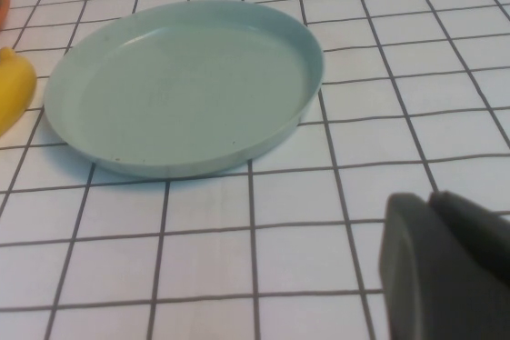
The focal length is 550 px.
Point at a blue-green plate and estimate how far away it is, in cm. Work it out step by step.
Location: (185, 89)
Endpoints: (47, 112), (323, 66)
Apparent size = √((323 - 47)² + (112 - 66)²) = 280 px
Real size ≈ 18.6 cm
Depth = focal length · real size / apparent size = 550 · 18.6 / 280 = 36.5 cm
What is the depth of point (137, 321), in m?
0.259
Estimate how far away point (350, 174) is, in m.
0.311
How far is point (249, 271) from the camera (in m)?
0.271
